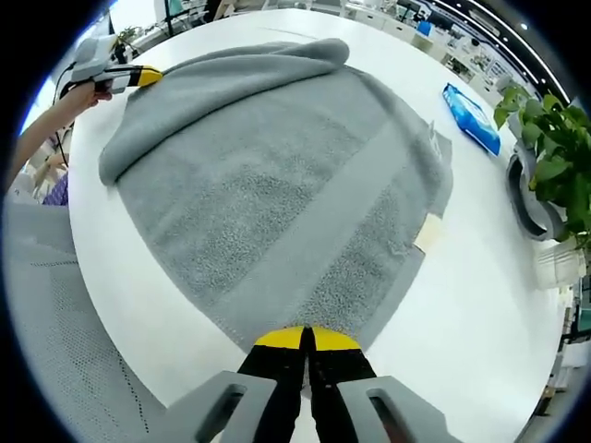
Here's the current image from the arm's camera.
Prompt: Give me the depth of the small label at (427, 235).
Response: 0.147 m.

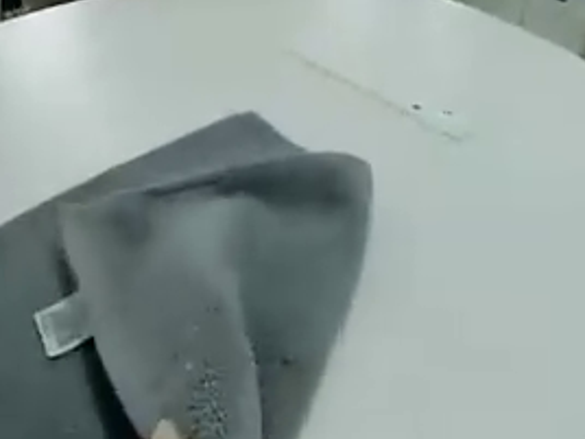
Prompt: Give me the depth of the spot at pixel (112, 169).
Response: 0.331 m.

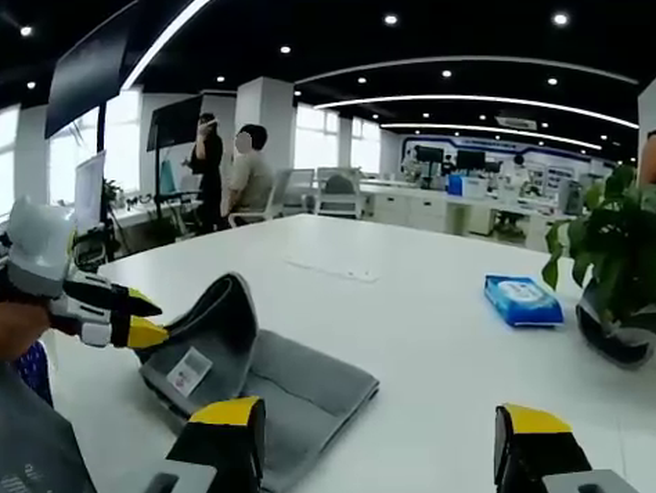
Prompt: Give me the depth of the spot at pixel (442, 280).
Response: 0.606 m.

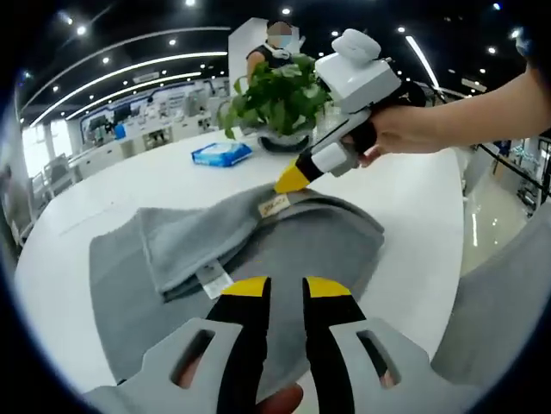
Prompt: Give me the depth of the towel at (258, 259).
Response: 0.182 m.

